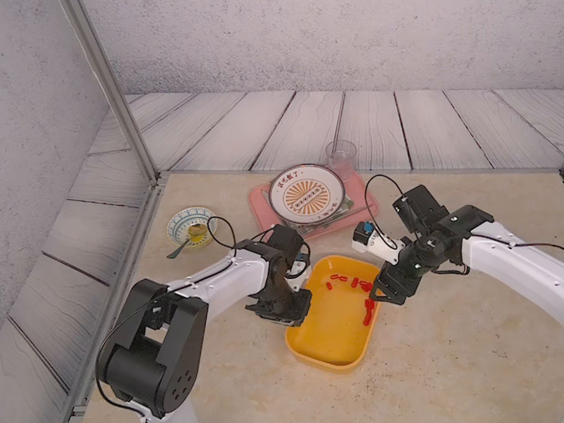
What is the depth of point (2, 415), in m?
0.713
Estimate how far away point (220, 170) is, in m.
1.258
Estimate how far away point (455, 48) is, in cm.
100.2
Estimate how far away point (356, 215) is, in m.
1.136
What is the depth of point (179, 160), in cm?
123.9
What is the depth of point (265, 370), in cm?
88.5
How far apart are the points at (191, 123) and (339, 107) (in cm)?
39.2
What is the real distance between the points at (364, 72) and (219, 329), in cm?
66.9
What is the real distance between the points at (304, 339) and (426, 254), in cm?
35.9
